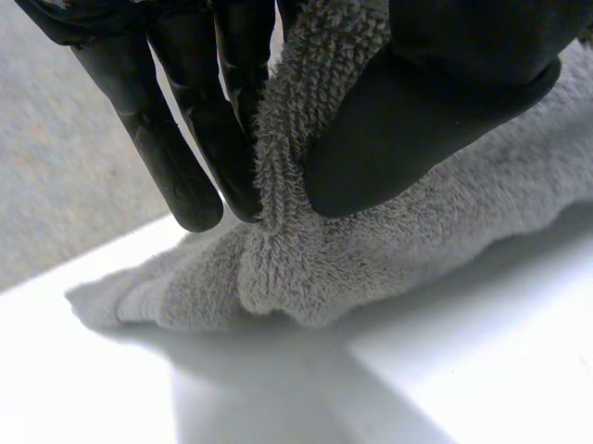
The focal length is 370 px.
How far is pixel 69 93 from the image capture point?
21.58 inches

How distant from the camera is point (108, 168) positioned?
0.591 metres

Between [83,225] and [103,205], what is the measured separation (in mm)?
44

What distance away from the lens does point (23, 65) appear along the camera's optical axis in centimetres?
51.8

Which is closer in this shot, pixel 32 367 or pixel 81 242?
pixel 32 367

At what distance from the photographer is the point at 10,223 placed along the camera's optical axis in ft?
1.798

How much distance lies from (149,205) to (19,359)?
30.4 centimetres

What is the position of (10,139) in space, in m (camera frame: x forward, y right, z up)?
(0.528, -0.420, 0.126)

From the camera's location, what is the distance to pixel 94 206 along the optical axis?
592 millimetres

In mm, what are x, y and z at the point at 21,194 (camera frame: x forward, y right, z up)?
(547, -418, 46)

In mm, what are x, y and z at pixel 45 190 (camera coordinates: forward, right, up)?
(559, -390, 54)

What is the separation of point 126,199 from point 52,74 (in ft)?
0.689

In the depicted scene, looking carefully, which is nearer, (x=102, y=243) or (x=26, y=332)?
(x=26, y=332)

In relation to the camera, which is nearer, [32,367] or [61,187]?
[32,367]

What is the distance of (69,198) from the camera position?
0.575 m

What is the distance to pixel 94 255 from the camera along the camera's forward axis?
584mm

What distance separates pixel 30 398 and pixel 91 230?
0.327 metres

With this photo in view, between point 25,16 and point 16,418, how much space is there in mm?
523

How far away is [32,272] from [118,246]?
0.451 ft

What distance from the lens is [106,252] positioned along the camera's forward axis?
1.889 feet

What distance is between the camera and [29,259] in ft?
1.862
